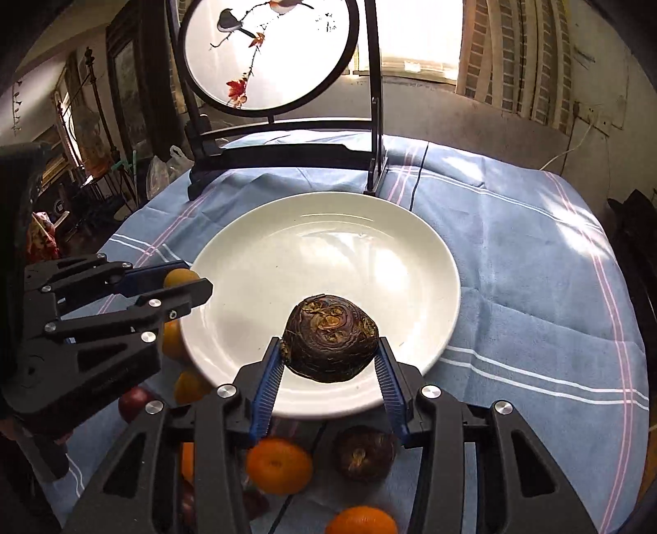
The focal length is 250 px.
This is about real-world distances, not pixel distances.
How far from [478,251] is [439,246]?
7.8cm

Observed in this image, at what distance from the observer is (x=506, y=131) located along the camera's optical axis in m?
0.662

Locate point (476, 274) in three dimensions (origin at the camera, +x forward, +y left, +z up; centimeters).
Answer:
(23.9, -15.7, 0.6)

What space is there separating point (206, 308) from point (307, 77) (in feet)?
1.091

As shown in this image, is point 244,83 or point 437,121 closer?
point 244,83

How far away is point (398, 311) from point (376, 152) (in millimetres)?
230

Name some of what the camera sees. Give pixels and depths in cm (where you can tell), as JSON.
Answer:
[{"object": "dark brown wrinkled fruit", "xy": [331, 337], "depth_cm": 10.4}, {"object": "yellow fruit", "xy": [179, 277]}]

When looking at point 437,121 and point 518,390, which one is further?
point 437,121

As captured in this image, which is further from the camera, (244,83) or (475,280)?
(244,83)

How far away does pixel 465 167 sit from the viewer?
401mm

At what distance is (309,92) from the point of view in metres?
0.293

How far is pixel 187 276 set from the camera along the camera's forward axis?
154 mm

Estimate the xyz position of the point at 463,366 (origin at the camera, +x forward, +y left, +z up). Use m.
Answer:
(0.177, -0.109, -0.071)

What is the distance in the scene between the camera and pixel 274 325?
215 mm

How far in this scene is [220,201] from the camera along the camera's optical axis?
0.366 metres

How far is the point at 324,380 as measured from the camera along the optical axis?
4.08 inches

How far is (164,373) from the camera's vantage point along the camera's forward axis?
0.192m

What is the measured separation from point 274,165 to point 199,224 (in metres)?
0.163
